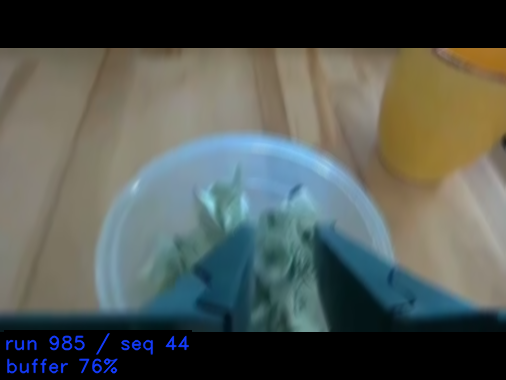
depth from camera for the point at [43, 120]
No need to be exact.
roughly 276 millimeters
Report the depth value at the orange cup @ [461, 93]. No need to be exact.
roughly 188 millimeters
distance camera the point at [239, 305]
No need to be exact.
roughly 67 millimeters
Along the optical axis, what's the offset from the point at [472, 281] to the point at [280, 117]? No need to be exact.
roughly 79 millimeters
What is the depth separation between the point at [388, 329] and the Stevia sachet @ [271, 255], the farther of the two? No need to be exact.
roughly 71 millimeters
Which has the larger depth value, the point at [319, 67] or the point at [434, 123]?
the point at [319, 67]
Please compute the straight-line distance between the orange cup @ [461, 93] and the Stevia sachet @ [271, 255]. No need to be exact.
roughly 142 millimeters
